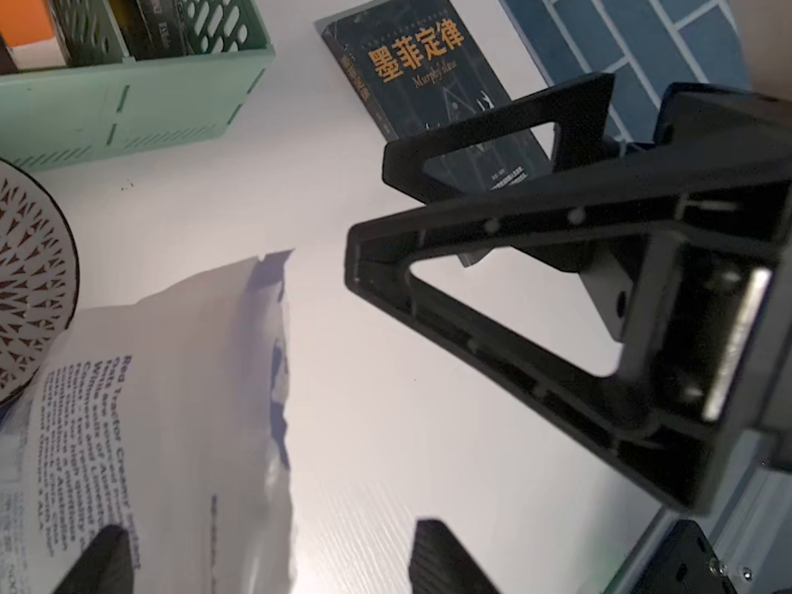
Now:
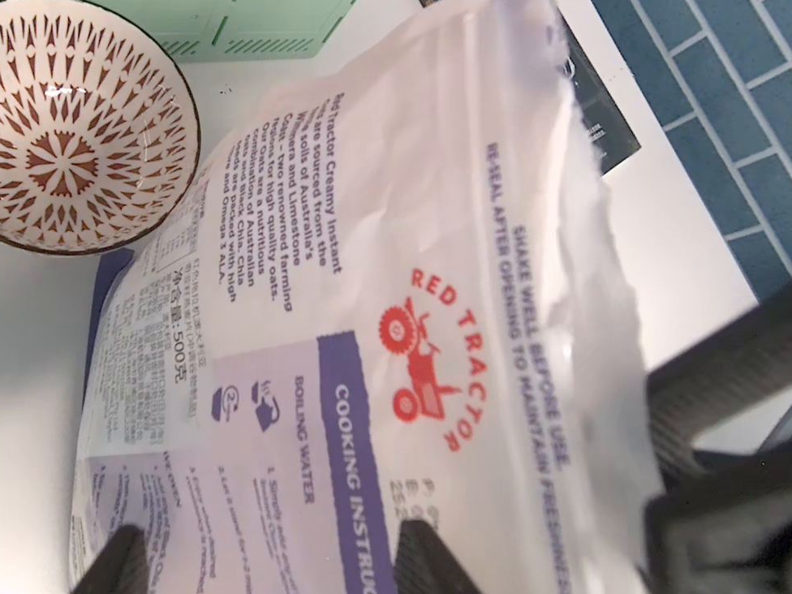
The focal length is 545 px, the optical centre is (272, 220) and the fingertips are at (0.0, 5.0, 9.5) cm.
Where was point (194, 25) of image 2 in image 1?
[80, 136]
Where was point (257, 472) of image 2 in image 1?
out of view
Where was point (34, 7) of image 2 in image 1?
out of view
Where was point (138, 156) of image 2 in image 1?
[25, 283]
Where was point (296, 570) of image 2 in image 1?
out of view
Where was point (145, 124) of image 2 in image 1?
[30, 251]
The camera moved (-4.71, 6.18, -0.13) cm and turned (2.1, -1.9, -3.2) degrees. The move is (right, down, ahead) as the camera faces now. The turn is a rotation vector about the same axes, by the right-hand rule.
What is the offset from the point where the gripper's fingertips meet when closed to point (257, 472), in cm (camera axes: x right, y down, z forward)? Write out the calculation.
In image 1: out of view, so can't triangulate
Estimated depth ≈ 12.2 cm
Right of the camera ≈ -0.3 cm
Down from the camera ≈ 5.3 cm
From the fingertips = (right, down, depth) - fingertips = (-0.3, 5.3, 12.2) - (0.0, 5.0, 9.5) = (-0.3, 0.3, 2.7) cm
Between the fingers? no
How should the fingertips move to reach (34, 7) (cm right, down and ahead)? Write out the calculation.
In image 1: out of view, so can't triangulate
Estimated depth ≈ 24.1 cm
Right of the camera ≈ -10.5 cm
Down from the camera ≈ -8.8 cm
From the fingertips = (right, down, depth) - fingertips = (-10.5, -8.8, 24.1) - (0.0, 5.0, 9.5) = (-10.5, -13.8, 14.6) cm
Between the fingers? no
